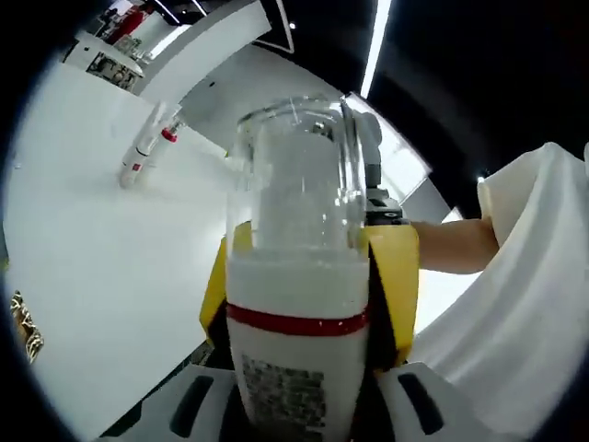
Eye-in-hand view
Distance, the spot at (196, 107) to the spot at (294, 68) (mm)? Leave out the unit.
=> 1745
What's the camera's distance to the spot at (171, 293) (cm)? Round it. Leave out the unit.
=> 22
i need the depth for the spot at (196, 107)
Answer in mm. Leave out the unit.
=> 2398
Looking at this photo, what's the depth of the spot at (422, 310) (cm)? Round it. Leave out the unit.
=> 239
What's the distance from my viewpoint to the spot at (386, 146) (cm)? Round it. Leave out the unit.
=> 243
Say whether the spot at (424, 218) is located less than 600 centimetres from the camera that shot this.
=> yes
